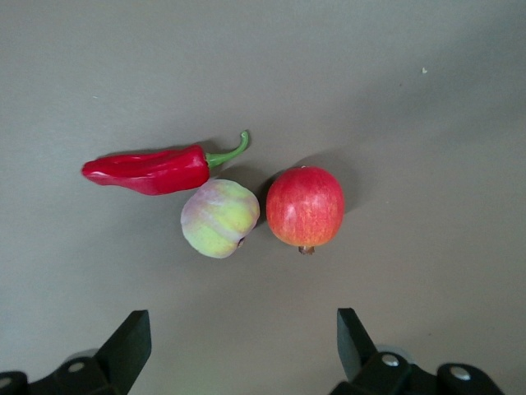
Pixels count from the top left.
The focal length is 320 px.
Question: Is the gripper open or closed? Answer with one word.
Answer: Open

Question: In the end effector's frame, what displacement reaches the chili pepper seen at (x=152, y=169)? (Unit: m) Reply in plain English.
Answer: To get to the chili pepper seen at (x=152, y=169): 0.096m left, 0.071m up and 0.153m forward.

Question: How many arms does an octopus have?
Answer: An octopus has eight arms.

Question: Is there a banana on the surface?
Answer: No, there isn't.

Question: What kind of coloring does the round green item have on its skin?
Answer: Patchy purple over pale green

